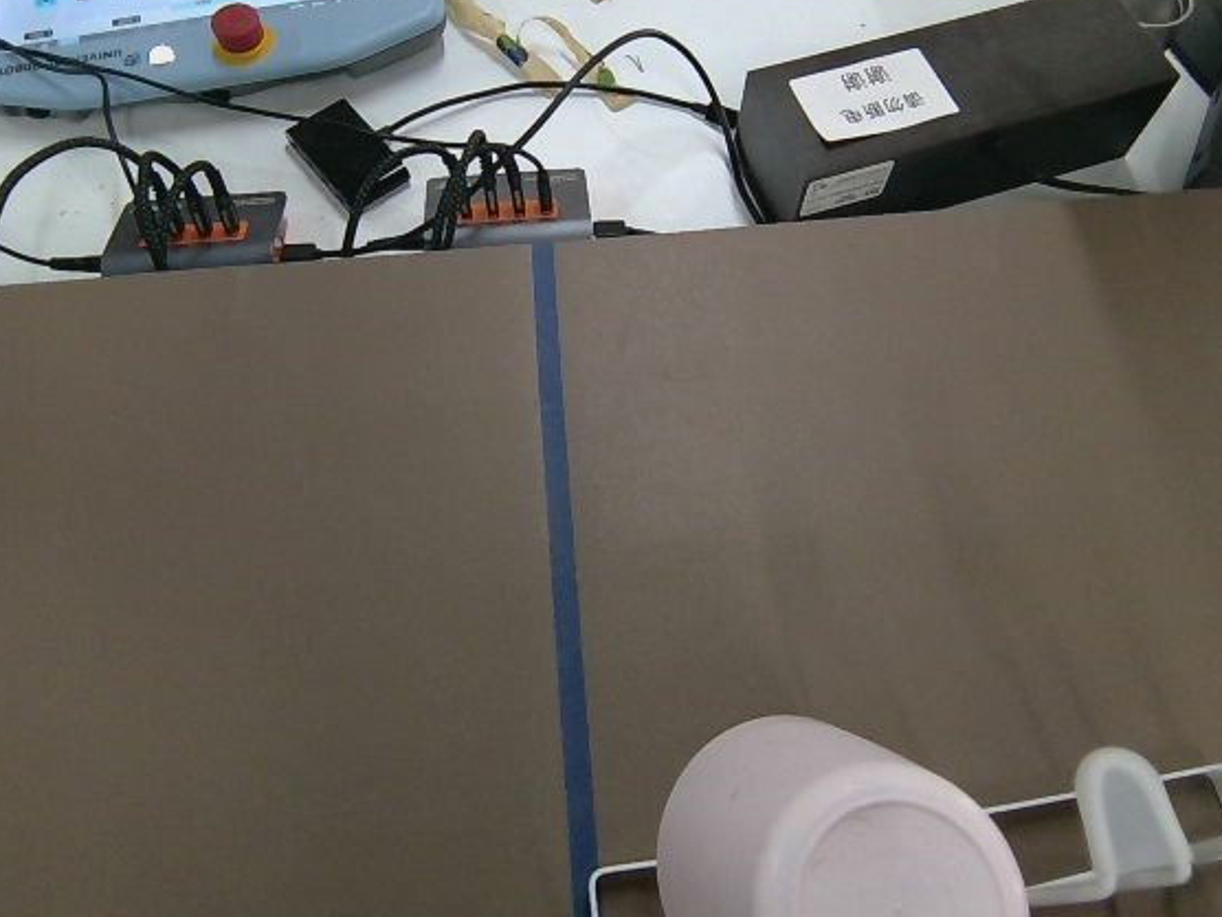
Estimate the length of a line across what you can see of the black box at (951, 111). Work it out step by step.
Physical size ~ 23.6 cm
Edge pixels: (748, 163), (1163, 58)
Size in the image = sqrt((1163 - 748)**2 + (163 - 58)**2) = 428 px
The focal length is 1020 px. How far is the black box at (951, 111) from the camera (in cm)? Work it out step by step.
Distance from the camera = focal length * physical size / size in the image = 1020 * 23.6 / 428 = 56.2 cm
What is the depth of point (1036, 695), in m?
0.377
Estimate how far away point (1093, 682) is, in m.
0.379
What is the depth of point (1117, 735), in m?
0.370
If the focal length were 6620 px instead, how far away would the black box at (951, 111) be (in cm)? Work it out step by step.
Distance from the camera = focal length * physical size / size in the image = 6620 * 23.6 / 428 = 365.0 cm
